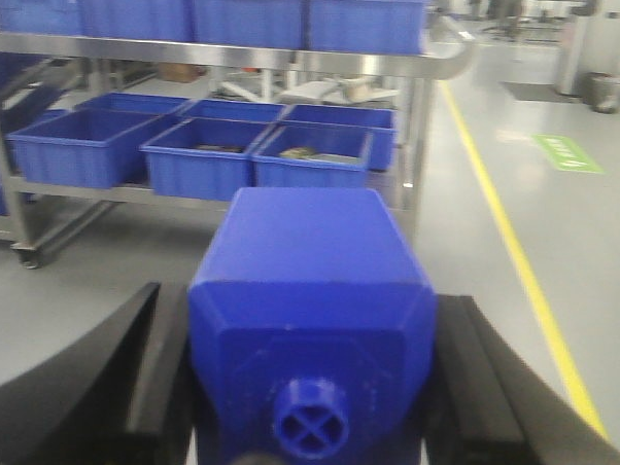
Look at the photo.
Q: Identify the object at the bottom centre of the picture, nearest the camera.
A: It is a shiny blue block-shaped object with a round, tube-like stub on its front.
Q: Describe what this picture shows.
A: A glossy blue object is held close to the camera between dark gripper fingers, with metal racks of blue bins and a grey floor with a yellow line behind it.
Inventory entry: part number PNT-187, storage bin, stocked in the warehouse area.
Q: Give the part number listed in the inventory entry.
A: The part number listed is PNT-187.
Q: The point at x=63, y=419 and the point at x=373, y=35: distance, in feet? Roughly is fine.
A: 5 feet
Q: Estimate, in the real 3D scene, the distance from the rack at pixel x=286, y=60 to the point at pixel x=312, y=298. (in feet) Roughly is fine.
A: 5 feet
Q: How much further from the lens than the point at pixel x=312, y=298 is the rack at pixel x=286, y=60, in feet? Roughly is fine.
A: 5 feet
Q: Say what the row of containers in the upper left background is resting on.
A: A metal rack
